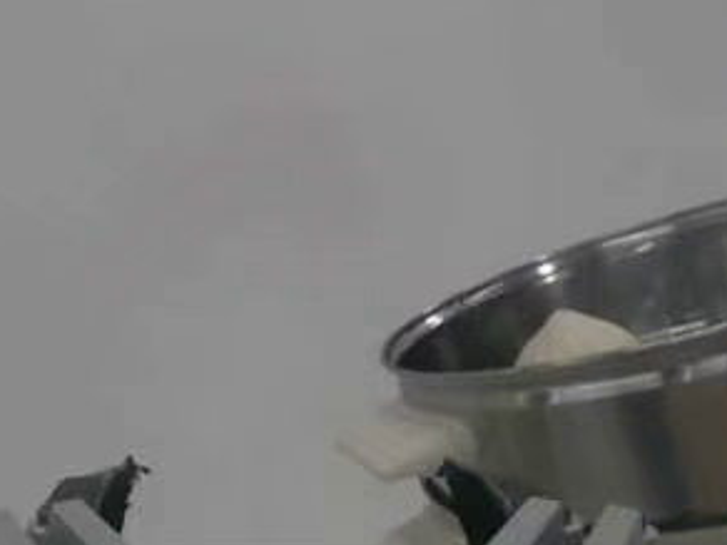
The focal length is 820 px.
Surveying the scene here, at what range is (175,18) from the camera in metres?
0.671

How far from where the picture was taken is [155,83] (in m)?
0.668

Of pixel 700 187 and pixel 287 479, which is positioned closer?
pixel 287 479

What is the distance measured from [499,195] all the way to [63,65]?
39.3cm

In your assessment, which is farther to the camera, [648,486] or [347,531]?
[347,531]

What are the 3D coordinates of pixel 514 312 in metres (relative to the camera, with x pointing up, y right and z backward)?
(-0.026, 0.095, -0.550)

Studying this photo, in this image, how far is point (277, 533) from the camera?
70.8cm

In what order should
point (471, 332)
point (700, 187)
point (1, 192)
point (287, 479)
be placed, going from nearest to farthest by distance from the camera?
1. point (471, 332)
2. point (1, 192)
3. point (287, 479)
4. point (700, 187)

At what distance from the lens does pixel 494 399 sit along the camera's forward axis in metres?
0.359

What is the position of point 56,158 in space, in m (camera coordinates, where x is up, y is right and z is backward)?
(0.094, -0.253, -0.646)

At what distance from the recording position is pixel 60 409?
0.653 m

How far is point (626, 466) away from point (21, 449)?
499mm

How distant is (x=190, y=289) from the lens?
0.681m

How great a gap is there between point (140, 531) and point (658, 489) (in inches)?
18.83

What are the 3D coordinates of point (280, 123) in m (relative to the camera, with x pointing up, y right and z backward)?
(0.127, -0.073, -0.700)

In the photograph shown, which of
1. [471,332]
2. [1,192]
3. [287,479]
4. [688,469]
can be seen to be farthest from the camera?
[287,479]

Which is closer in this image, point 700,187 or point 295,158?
point 295,158

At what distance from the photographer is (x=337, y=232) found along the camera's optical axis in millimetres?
716

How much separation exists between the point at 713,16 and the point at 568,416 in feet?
1.990

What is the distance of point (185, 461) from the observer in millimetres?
684

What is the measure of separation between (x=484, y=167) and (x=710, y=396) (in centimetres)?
45.3

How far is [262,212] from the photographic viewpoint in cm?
69.7

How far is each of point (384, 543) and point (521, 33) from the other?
0.470m
